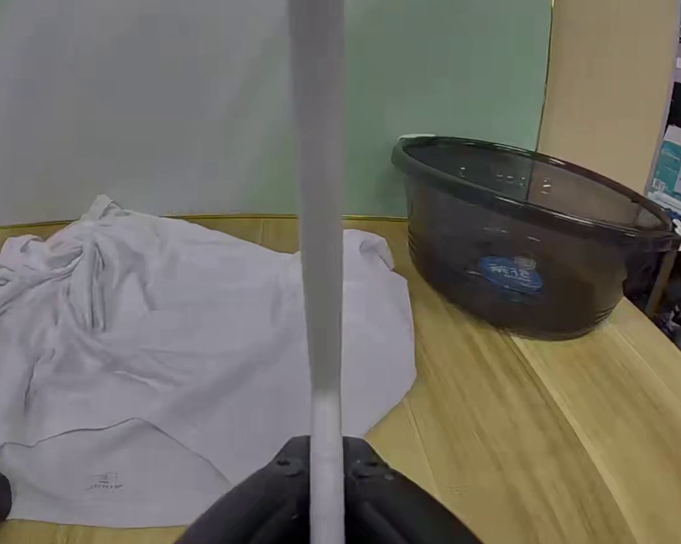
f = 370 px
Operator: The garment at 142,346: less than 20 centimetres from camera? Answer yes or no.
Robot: No
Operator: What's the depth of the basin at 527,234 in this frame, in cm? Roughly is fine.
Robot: Estimated at 30 centimetres.
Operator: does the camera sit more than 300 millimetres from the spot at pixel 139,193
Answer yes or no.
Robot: Yes
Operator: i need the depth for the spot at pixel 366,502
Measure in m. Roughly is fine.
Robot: Approximately 0.07 metres.
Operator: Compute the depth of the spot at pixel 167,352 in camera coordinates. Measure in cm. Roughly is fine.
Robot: Looks like 30 centimetres.
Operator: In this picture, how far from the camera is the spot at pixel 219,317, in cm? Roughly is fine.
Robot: It's about 35 centimetres away.
